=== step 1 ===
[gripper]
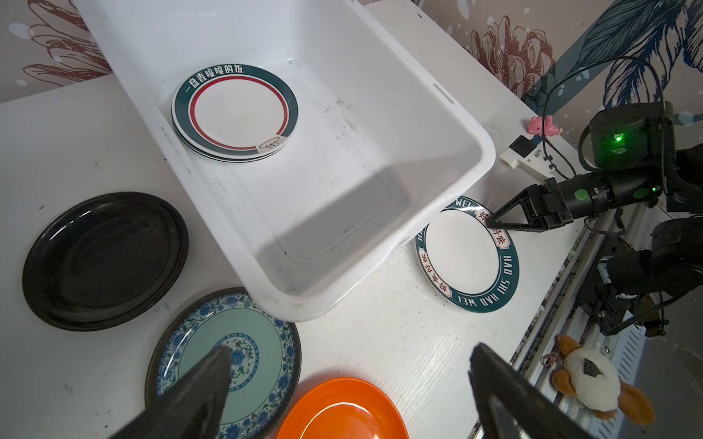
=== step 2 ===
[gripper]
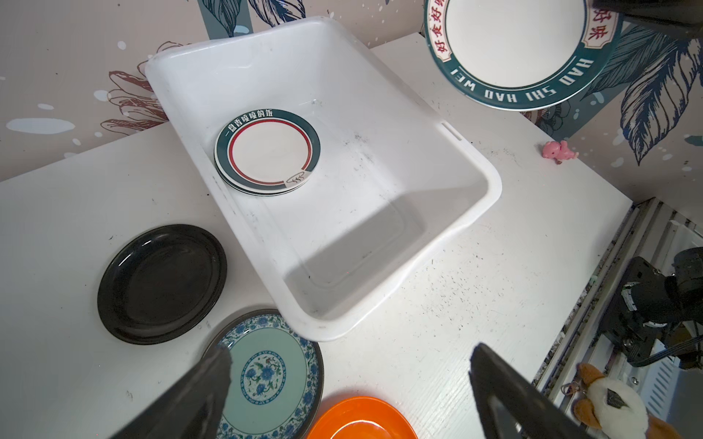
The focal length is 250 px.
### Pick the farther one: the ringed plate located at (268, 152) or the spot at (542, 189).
The spot at (542, 189) is further away.

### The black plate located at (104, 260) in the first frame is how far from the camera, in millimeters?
I'd estimate 284mm.

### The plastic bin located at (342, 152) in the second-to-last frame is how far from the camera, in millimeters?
Around 428mm.

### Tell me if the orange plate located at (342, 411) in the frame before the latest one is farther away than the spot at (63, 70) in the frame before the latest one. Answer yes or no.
no

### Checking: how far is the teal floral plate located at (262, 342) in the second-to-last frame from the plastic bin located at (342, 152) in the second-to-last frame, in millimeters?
Roughly 292mm.

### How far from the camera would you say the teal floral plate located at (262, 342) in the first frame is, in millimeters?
Maybe 289mm.

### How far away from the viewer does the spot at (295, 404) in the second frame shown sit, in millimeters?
The spot at (295, 404) in the second frame shown sits about 302mm away.

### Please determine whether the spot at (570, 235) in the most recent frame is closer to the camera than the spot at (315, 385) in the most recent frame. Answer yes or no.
no

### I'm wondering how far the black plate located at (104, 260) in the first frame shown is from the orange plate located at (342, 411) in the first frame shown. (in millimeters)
Around 316mm, point to point.

